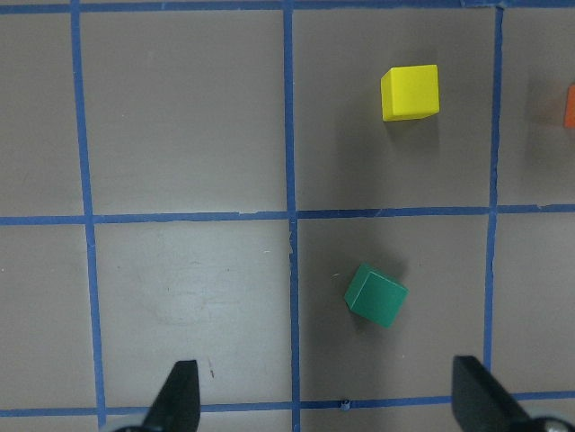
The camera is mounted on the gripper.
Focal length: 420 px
Is the target, the green cube at pixel (374, 296), left or right of where the fingers are?
right
How much approach distance remains between the fingertips and the green cube at pixel (374, 296), in cm?
29.3
